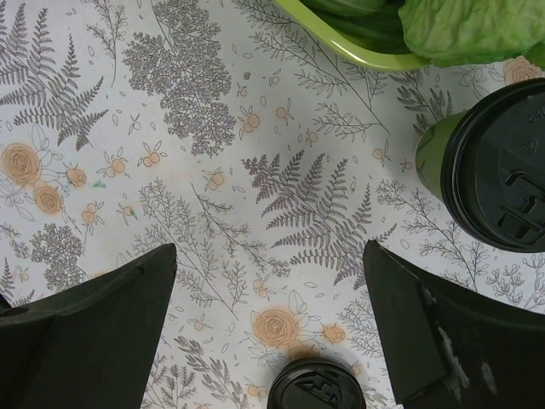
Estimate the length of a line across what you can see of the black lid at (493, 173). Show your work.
True span ≈ 7.8 cm
Edge pixels: (493, 94), (493, 244)
Apparent span = 244 - 94 = 150 px
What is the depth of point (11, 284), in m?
0.35
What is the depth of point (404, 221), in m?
0.29
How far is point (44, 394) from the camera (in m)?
0.07
